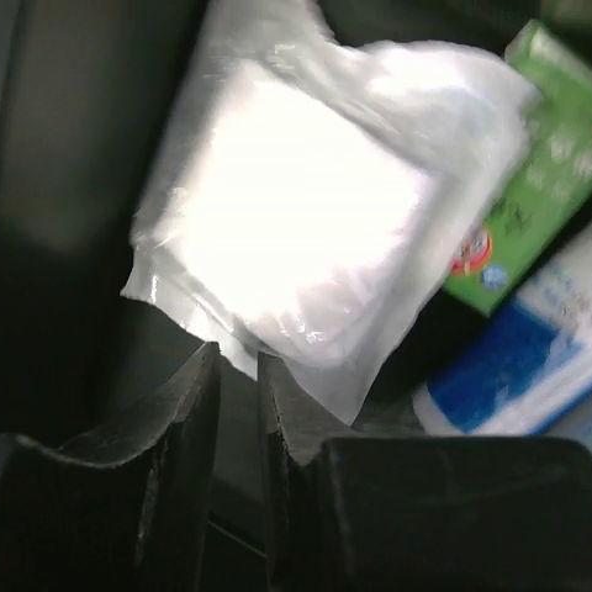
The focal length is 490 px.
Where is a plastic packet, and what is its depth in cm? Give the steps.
Pixel: (326, 173)
Edge pixels: (233, 362), (385, 44)
Size in pixels = sqrt((385 - 233)^2 + (362 - 44)^2) = 352 px
Actual size ≈ 9.7 cm
Depth = focal length * actual size / size in pixels = 490 * 9.7 / 352 = 13.5 cm
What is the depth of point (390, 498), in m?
0.031
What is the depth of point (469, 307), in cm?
14.1
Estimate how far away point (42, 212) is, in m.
0.115
